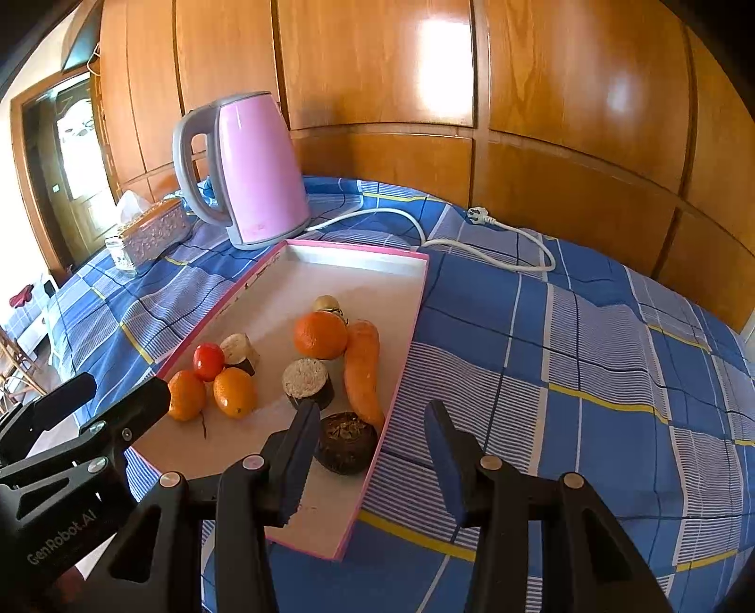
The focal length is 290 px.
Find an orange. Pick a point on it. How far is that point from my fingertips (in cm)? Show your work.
Where the fingertips would meet: pixel (373, 409), depth ≈ 12.9 cm
Orange: pixel (321, 335), depth ≈ 20.2 cm
Forward = object depth − fingertip depth = 20.2 − 12.9 = 7.3 cm
Right of the fingertips ≈ -3.6 cm
Down from the fingertips ≈ -3.3 cm
Distance = √(forward² + right² + down²) = √(7.3² + (-3.6)² + (-3.3)²) = 8.8 cm
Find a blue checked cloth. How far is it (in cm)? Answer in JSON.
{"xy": [583, 367], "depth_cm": 22.7}
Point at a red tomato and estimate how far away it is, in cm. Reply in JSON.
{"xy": [208, 354], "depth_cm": 19.6}
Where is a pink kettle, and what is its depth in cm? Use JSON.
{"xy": [255, 175], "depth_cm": 34.1}
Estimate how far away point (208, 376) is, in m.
0.197
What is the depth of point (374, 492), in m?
0.163
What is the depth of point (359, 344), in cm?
21.5
